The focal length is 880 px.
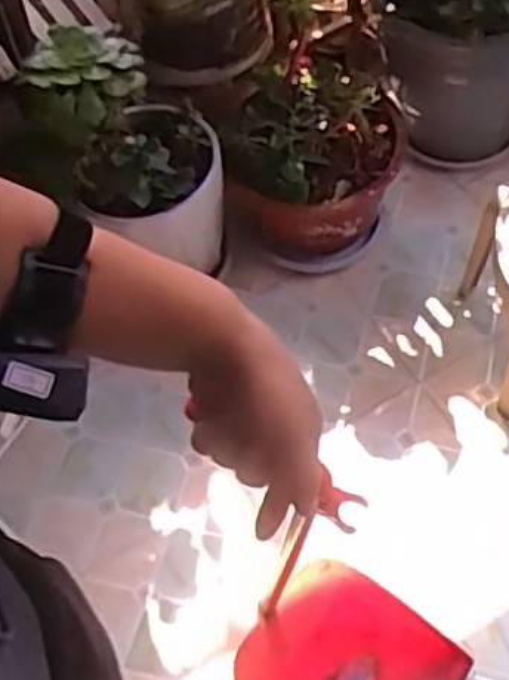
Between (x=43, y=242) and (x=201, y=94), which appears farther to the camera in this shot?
(x=201, y=94)

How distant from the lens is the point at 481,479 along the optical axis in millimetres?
1332

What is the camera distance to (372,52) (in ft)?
5.766

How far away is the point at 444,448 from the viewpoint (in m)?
1.366

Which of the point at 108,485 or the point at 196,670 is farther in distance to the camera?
the point at 108,485

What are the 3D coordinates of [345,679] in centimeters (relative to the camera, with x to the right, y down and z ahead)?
(12.2, 44.5, 118.4)

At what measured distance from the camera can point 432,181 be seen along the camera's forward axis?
1.642 metres

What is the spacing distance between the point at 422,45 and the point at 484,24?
0.350 feet

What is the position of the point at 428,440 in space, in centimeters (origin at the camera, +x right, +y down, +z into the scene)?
(27.3, 15.7, 137.2)

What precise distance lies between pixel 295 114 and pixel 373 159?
0.168 m

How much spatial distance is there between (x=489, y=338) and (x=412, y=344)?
12.8 centimetres

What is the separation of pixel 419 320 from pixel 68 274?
1.069 metres

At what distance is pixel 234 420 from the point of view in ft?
1.761

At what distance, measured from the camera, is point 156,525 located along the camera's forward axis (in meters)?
1.357

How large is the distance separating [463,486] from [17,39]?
966mm

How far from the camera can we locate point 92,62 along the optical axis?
1185mm

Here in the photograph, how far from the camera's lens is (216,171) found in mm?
1399

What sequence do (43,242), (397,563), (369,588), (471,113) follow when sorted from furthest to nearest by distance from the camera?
1. (471,113)
2. (397,563)
3. (369,588)
4. (43,242)

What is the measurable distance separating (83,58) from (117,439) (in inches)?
23.11

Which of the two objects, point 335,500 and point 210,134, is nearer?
point 335,500

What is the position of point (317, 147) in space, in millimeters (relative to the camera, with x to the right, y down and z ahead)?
(103, -315, 1413)

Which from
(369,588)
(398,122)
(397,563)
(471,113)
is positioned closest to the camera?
(369,588)

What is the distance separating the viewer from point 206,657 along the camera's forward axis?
1.248 metres
